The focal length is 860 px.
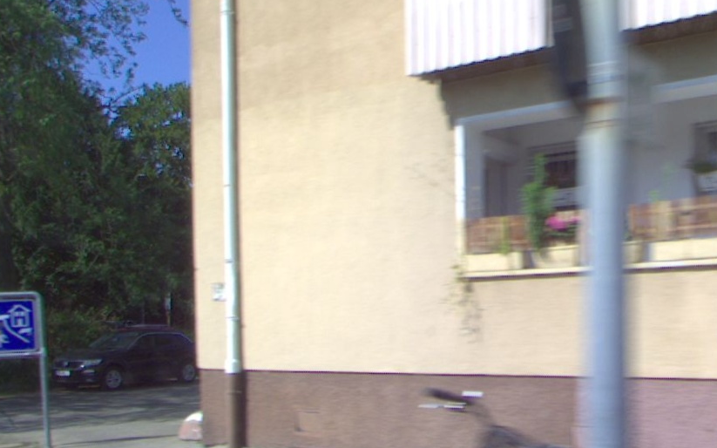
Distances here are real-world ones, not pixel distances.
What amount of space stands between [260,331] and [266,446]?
1198 mm

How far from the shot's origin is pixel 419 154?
8229 mm

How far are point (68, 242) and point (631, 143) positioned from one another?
36.1m

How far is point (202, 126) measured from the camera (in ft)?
34.2

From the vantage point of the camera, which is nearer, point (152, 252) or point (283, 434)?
point (283, 434)

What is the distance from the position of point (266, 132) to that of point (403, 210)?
211 centimetres

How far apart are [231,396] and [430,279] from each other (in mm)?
2859

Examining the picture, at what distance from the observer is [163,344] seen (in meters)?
25.4

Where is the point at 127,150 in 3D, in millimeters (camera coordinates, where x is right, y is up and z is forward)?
(-9900, 2981, 40996)

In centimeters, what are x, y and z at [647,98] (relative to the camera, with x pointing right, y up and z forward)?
(106, 46, 310)

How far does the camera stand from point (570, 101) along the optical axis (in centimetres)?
293

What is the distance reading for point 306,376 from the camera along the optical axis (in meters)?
9.05

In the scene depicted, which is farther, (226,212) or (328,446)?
(226,212)

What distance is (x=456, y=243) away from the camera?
787cm

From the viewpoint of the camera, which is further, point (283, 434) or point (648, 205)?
point (283, 434)

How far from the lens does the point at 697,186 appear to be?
7.64m

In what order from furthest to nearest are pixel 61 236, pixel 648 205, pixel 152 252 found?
pixel 61 236 → pixel 152 252 → pixel 648 205

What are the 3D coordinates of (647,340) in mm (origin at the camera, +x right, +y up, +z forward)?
(2294, -869, 6519)

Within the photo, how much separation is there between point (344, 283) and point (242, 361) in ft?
5.54

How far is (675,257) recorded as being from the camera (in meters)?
6.41

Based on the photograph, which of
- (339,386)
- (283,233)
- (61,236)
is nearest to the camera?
(339,386)

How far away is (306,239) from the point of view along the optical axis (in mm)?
9169

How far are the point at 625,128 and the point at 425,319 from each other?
205 inches
